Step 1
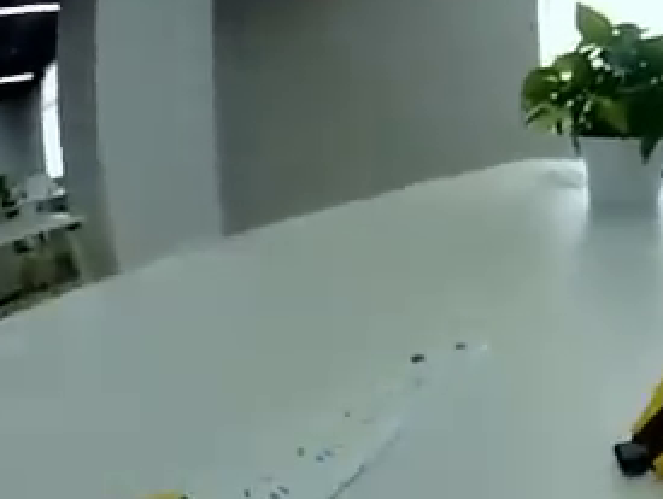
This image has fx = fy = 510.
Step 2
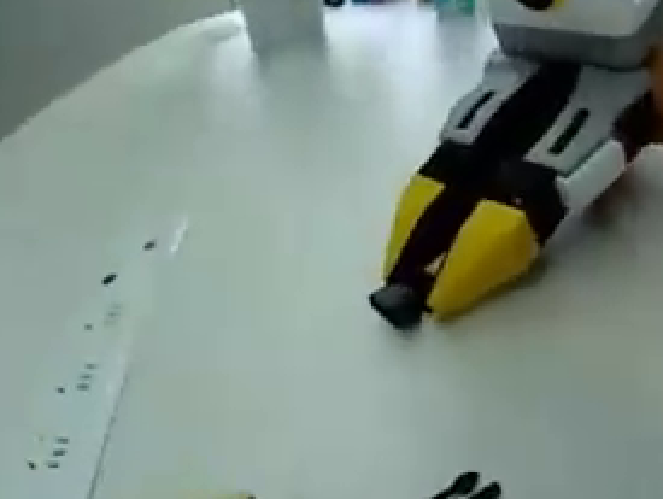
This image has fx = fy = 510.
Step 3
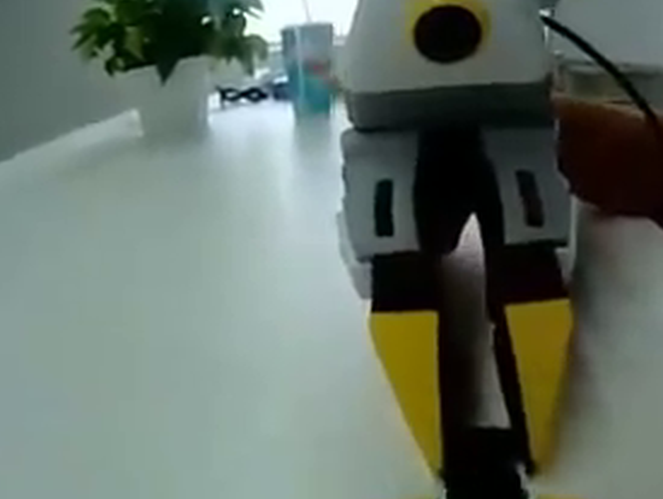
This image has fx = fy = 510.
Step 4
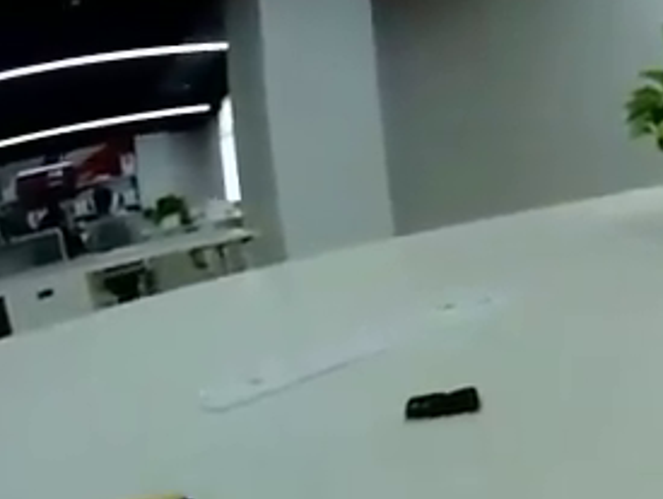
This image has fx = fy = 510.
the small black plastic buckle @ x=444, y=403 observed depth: 267 millimetres
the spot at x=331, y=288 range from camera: 655 millimetres
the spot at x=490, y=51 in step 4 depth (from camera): 2871 millimetres
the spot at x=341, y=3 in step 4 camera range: 2645 millimetres
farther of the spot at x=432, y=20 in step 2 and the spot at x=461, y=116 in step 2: The spot at x=432, y=20 in step 2
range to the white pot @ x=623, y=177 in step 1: 750 millimetres
